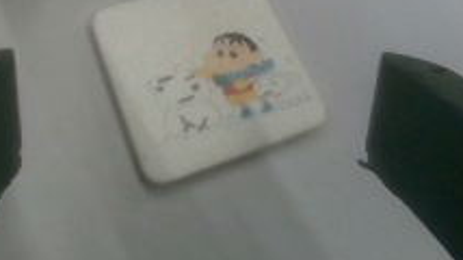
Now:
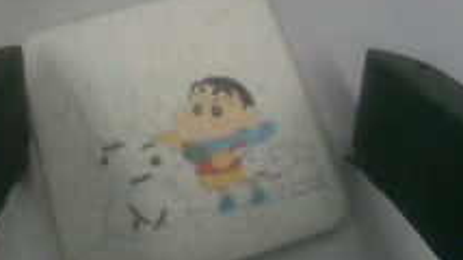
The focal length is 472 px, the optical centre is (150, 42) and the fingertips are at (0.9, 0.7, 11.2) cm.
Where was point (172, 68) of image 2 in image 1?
[201, 28]
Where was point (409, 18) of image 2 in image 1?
out of view
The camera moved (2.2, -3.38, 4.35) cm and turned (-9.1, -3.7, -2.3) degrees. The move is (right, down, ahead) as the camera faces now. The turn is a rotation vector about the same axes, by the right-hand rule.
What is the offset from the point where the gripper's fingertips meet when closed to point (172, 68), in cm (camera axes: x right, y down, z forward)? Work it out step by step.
In image 1: (201, 28)
Lens distortion: small
Corrected for the turn = (201, 28) rotated by (9.1, 3.7, 2.3) degrees = (235, -46)
Shift in y = -46 - 68 = -114 px
Pixels from centre = -46 - 42 = -88 px
Depth = (focal length * move down - pixels from centre * move ahead) / shift = (472 * (-3.38) - (-88) * 4.35) / (-114) = (-1595.36 - (-382.8)) / (-114) = -1212.56 / (-114) = 10.6 cm
Right of the camera = (x - centre x) * depth / focal length = (172 - 150) * 10.6 / 472 = 0.5 cm
Down from the camera = (y - centre y) * depth / focal length = (68 - 42) * 10.6 / 472 = 0.6 cm
Offset = (right, down, depth) - fingertips = (0.5, 0.6, 10.6) - (0.9, 0.7, 11.2) = (-0.4, -0.1, -0.6) cm
Would closing now pinch that exact spot? yes
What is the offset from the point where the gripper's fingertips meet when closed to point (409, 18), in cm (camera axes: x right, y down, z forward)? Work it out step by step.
In image 1: out of view, so can't triangulate
Depth ~ 11.8 cm
Right of the camera = (x - centre x) * depth / focal length = (409 - 150) * 11.8 / 472 = 6.5 cm
Down from the camera = (y - centre y) * depth / focal length = (18 - 42) * 11.8 / 472 = -0.6 cm
Offset = (right, down, depth) - fingertips = (6.5, -0.6, 11.8) - (0.9, 0.7, 11.2) = (5.6, -1.3, 0.6) cm
Would closing now pinch that exact spot? no
